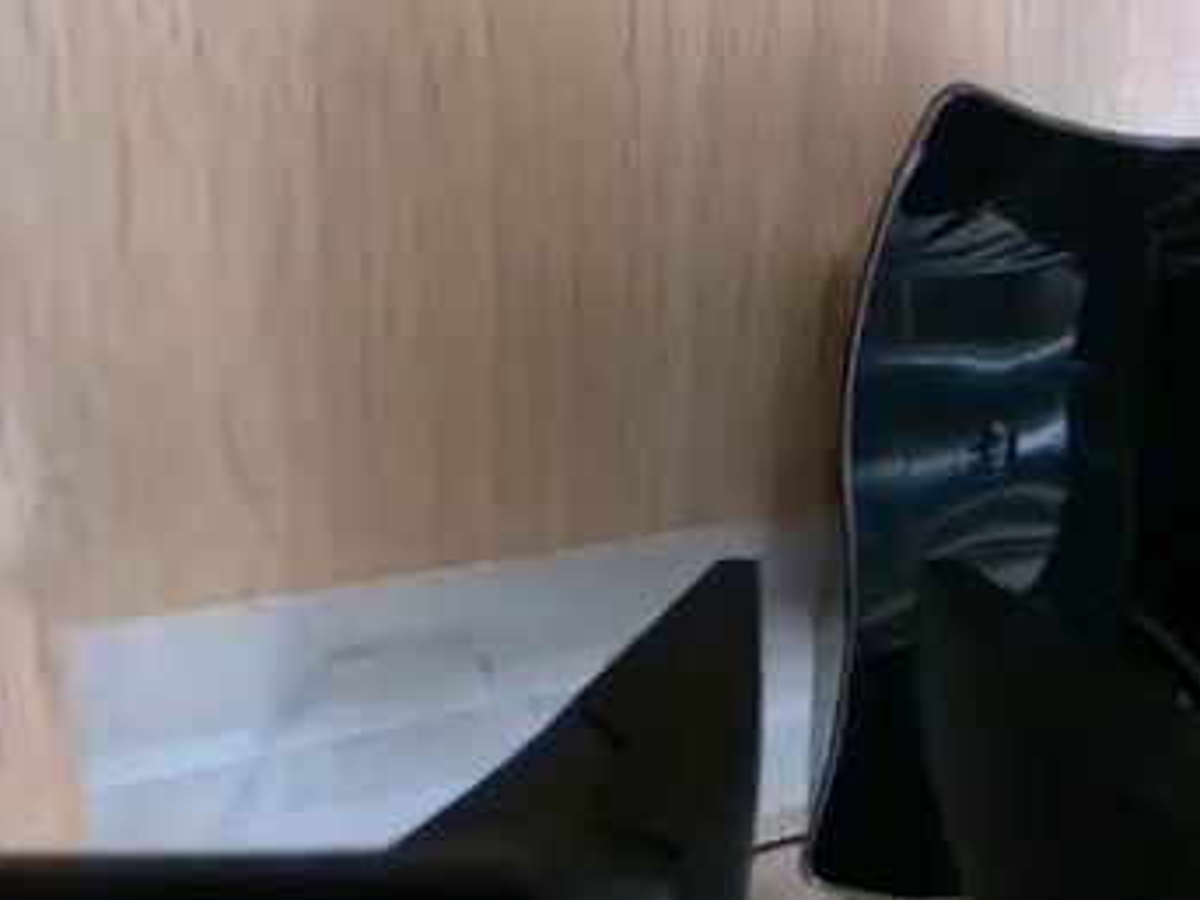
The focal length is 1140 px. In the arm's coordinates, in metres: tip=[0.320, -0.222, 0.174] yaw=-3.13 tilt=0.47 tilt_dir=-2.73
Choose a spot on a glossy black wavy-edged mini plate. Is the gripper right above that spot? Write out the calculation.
Glossy black wavy-edged mini plate: pixel (1166, 442)
Going straight down, the gripper lands at: (721, 512)
Error right in the picture ≈ 0.059 m
Error up in the picture ≈ 0.006 m
Picture right, in the arm's axes = (cos(yaw), sin(yaw)) = (cos(-3.13), sin(-3.13)) = (-1.000, -0.012)
Picture up, in the arm's axes = (-sin(yaw), cos(yaw)) = (0.012, -1.000)
Move = error right × picture right + error up × picture up = 0.059 × (-1.000, -0.012) + 0.006 × (0.012, -1.000) = (-0.059, -0.007) m
New position = tip + move = (0.320, -0.222) + (-0.059, -0.007) = (0.261, -0.229) m
Distance to move = √((-0.059)² + (-0.007)²) = 0.059 m
Lined up (within 0.02 m)? 0.059 ≥ 0.02, so no
